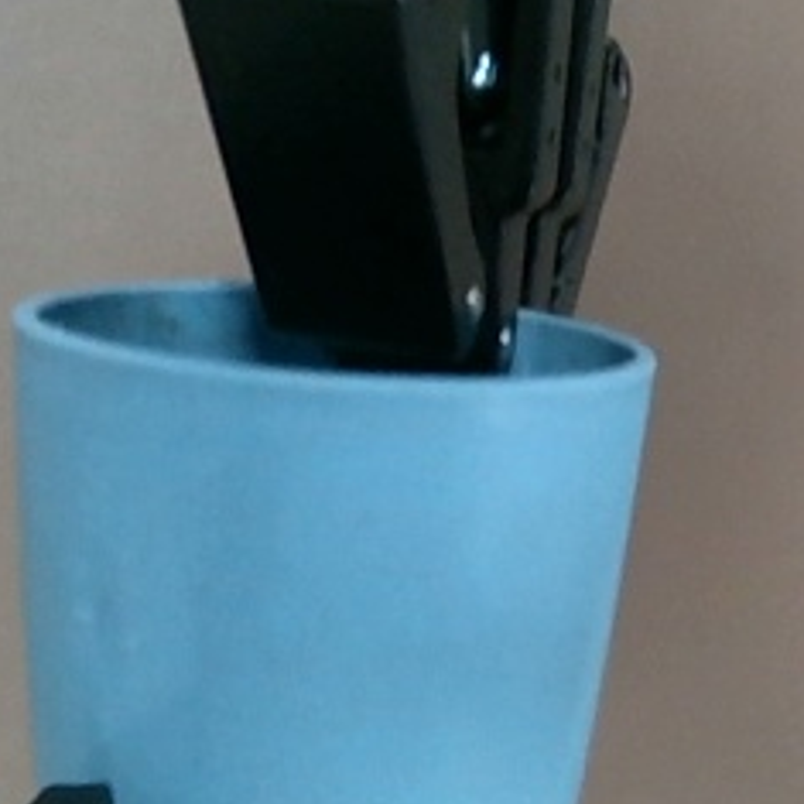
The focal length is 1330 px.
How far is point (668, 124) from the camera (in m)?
0.578
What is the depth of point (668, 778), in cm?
54.5
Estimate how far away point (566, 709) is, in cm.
15.8
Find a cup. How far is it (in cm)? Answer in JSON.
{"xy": [323, 586], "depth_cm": 13.5}
